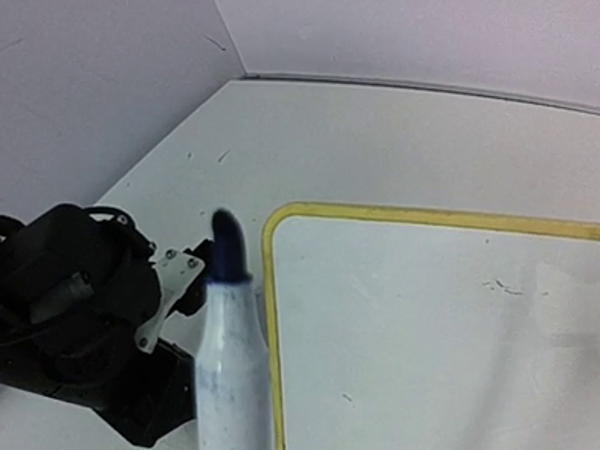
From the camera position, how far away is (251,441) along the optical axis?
0.195 ft

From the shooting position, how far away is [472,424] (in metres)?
0.22

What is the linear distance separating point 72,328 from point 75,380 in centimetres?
5.9

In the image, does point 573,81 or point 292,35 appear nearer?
point 573,81

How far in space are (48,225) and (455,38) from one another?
1.897 feet

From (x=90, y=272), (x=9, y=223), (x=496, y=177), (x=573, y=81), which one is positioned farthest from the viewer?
(x=573, y=81)

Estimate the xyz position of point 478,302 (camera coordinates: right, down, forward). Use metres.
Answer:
(0.074, 0.031, 0.207)

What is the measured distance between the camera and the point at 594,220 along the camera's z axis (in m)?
0.43

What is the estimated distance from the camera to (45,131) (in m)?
0.67

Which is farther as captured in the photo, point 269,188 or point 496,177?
point 269,188

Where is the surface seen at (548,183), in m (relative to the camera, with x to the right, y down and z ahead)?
(0.244, -0.044, 0.480)

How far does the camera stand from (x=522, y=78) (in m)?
0.62

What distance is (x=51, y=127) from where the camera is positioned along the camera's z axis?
676 millimetres

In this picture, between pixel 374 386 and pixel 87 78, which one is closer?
pixel 374 386

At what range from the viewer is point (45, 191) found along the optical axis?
0.69 metres

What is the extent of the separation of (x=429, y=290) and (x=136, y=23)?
0.70 metres

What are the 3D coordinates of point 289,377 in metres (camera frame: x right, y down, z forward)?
(-0.005, 0.078, 0.262)

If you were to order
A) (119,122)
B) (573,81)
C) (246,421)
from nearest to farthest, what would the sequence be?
(246,421)
(573,81)
(119,122)

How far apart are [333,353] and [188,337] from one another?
26.0 cm

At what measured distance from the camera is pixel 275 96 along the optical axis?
78.6 cm

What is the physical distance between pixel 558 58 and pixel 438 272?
1.592 ft

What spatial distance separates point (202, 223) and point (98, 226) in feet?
1.18

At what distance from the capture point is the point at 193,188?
2.187ft
